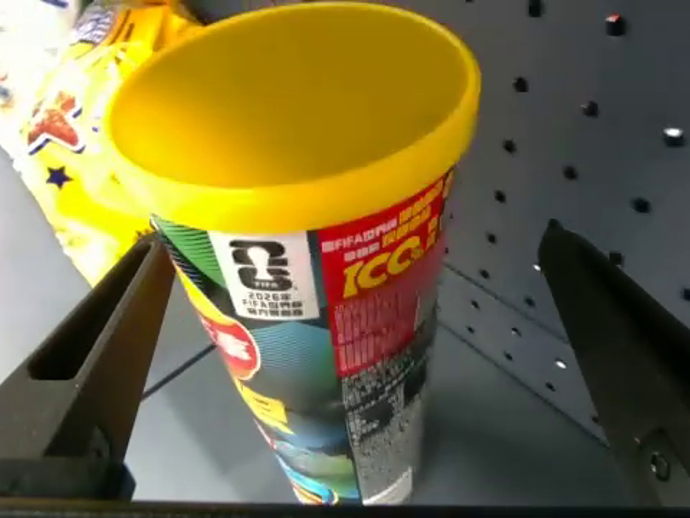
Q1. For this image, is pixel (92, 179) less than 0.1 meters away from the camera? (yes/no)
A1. No.

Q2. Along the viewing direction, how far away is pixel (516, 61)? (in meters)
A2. Approximately 0.152 meters.

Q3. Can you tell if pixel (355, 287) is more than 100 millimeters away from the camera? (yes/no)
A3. No.

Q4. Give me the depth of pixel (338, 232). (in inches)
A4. Approximately 2.7 inches.

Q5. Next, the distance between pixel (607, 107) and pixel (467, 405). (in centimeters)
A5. About 15.8 centimeters apart.

